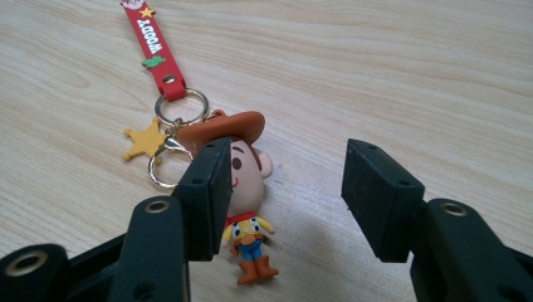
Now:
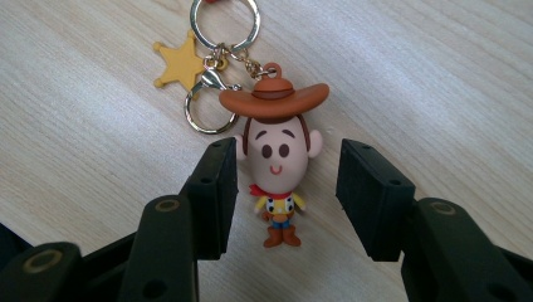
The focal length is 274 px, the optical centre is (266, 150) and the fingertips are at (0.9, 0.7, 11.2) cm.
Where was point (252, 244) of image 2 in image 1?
[223, 293]
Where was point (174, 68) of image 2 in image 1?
[140, 143]
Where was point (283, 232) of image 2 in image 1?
[256, 263]
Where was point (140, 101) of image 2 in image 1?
[107, 175]
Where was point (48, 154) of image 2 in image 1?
out of view
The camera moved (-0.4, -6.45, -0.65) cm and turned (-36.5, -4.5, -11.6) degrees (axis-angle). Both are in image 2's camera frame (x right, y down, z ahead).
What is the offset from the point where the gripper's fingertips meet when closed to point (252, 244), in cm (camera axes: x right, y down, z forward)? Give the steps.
Match in image 1: (223, 293)
Lens distortion: small
Without the rotation = (223, 293) rotated by (36.5, 4.5, 11.6) degrees = (240, 99)
Shift in y = 99 - 244 = -145 px
Pixels from centre = 99 - 150 = -51 px
Depth = (focal length · move down - pixels from centre · move ahead) / shift = (274 · (-6.45) - (-51) · (-0.65)) / (-145) = (-1767.3 - 33.15) / (-145) = -1800.45 / (-145) = 12.4 cm
Right of the camera = (x - centre x) · depth / focal length = (252 - 266) · 12.4 / 274 = -0.6 cm
Down from the camera = (y - centre y) · depth / focal length = (244 - 150) · 12.4 / 274 = 4.3 cm
Offset = (right, down, depth) - fingertips = (-0.6, 4.3, 12.4) - (0.9, 0.7, 11.2) = (-1.5, 3.6, 1.2) cm
If I closed now, would that point be between the fingertips? no
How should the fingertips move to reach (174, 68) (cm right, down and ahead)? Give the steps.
Match in image 1: (140, 143)
Lens distortion: small
Without the rotation = (140, 143) rotated by (36.5, 4.5, 11.6) degrees = (159, -92)
Shift in y = -92 - 68 = -160 px
Pixels from centre = -92 - 150 = -242 px
Depth = (focal length · move down - pixels from centre · move ahead) / shift = (274 · (-6.45) - (-242) · (-0.65)) / (-160) = (-1767.3 - 157.3) / (-160) = -1924.6 / (-160) = 12.0 cm
Right of the camera = (x - centre x) · depth / focal length = (174 - 266) · 12.0 / 274 = -4.0 cm
Down from the camera = (y - centre y) · depth / focal length = (68 - 150) · 12.0 / 274 = -3.6 cm
Offset = (right, down, depth) - fingertips = (-4.0, -3.6, 12.0) - (0.9, 0.7, 11.2) = (-4.9, -4.3, 0.8) cm
If I closed now, would that point be between the fingertips? no
